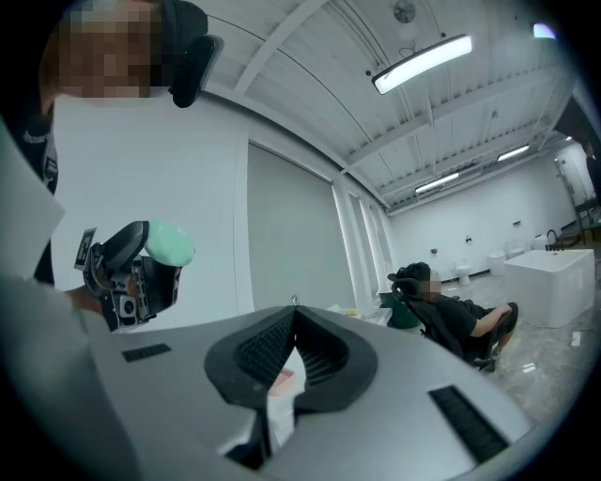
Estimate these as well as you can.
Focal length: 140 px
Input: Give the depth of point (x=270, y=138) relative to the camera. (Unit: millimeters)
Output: 1352mm
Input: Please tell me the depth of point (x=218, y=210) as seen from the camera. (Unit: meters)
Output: 0.768m
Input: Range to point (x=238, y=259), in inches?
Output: 30.4in
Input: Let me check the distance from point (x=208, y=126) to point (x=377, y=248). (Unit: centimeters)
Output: 304.2cm
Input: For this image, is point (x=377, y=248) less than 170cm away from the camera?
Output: No
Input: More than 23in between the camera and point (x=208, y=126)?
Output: Yes
